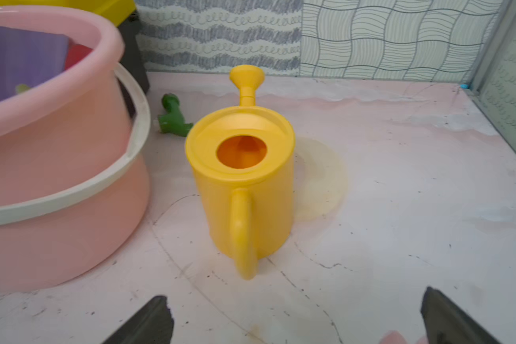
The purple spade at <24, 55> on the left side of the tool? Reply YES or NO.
YES.
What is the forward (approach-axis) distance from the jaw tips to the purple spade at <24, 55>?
~20.4 centimeters.
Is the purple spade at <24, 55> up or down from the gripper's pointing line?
Up.
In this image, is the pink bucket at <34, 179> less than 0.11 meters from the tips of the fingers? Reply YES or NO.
NO.
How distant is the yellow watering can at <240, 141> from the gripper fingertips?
~16.3 centimeters.
